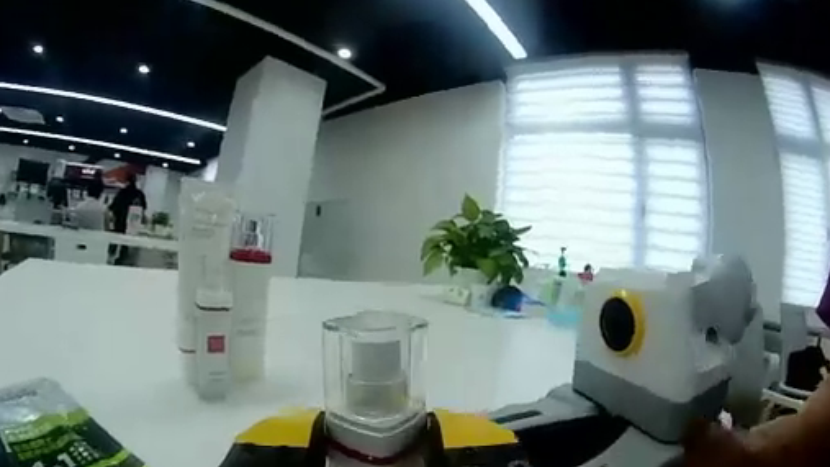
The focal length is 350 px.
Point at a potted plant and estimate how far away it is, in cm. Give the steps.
Pixel: (475, 241)
Edges: (460, 282), (500, 215)
Apparent size = √((500 - 460)² + (282 - 215)²) = 78 px
Physical size ≈ 27.3 cm
Depth = focal length × physical size / apparent size = 350 × 27.3 / 78 = 122.5 cm
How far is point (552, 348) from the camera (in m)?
0.583
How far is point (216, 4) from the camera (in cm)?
196.3
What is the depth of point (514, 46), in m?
2.038
